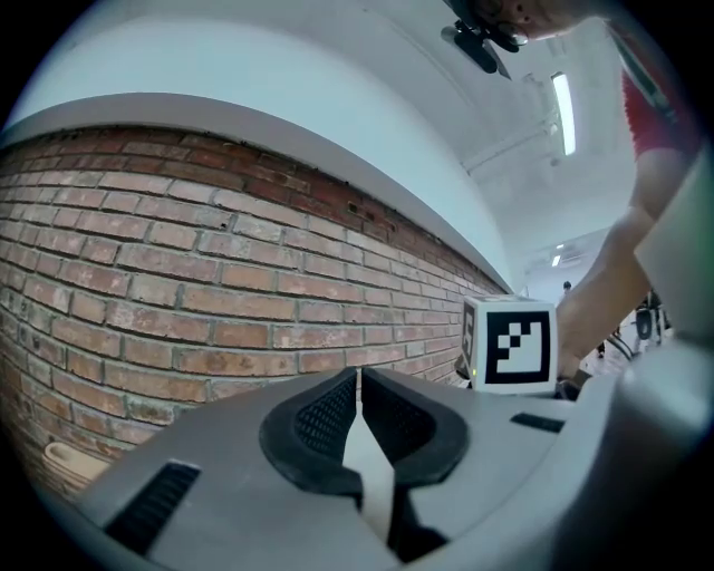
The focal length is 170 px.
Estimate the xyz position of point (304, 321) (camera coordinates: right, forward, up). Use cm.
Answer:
(-12.5, 38.1, -8.5)

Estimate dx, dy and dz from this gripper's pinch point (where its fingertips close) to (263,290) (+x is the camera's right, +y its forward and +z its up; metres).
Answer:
(-0.213, 0.232, 0.043)

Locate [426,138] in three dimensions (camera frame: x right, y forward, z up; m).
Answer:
(0.530, 0.989, 1.124)

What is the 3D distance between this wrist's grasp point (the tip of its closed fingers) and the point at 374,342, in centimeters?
40.0

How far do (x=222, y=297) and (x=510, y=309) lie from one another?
1.409 ft

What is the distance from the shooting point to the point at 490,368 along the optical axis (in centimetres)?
9.4

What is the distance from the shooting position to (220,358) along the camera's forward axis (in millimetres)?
261

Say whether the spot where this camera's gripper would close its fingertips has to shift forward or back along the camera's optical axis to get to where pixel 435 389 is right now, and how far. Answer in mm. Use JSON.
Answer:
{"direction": "back", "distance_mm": 41}

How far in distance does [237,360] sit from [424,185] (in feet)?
2.858

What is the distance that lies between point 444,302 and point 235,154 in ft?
3.385

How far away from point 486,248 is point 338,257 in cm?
134.8

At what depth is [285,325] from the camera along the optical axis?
355mm

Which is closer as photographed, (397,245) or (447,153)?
(397,245)

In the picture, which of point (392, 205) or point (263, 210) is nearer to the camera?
point (263, 210)

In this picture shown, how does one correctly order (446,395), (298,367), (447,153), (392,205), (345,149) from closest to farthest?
(446,395) → (298,367) → (345,149) → (392,205) → (447,153)

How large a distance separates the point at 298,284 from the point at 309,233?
149mm

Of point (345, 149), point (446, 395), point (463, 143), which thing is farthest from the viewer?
point (463, 143)

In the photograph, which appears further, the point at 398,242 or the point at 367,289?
the point at 398,242

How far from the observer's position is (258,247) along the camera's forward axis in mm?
352

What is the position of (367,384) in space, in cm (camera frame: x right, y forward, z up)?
(0.6, 9.6, -6.2)

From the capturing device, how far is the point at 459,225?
2.619 feet

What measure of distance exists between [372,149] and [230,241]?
502 millimetres

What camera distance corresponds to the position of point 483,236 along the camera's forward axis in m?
1.183

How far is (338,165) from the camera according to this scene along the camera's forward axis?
1.453 feet

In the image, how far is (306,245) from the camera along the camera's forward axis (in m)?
0.425

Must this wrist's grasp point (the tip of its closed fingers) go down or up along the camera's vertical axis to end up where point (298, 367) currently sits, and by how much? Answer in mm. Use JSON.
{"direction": "down", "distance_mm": 132}

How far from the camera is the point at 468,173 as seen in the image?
176.5 cm
